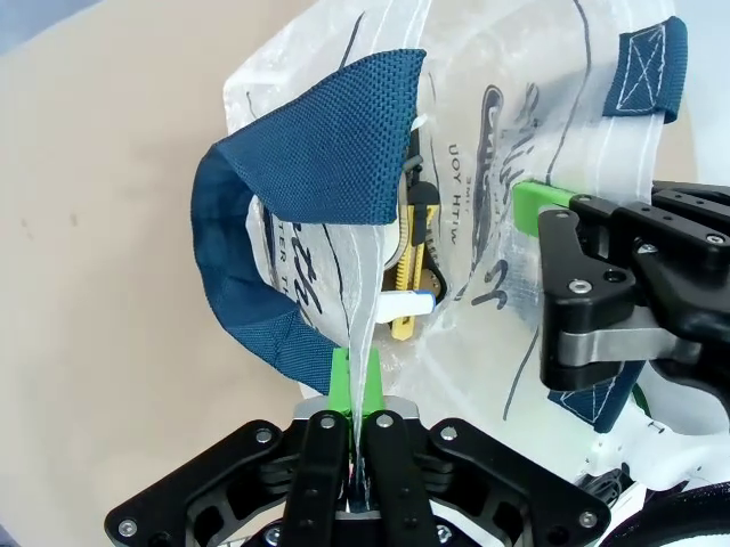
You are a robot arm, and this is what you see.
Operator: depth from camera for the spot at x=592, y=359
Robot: 8.9 centimetres
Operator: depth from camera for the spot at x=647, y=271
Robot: 9.4 centimetres
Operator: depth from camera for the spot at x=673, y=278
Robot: 8.6 centimetres
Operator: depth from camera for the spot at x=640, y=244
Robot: 10.6 centimetres
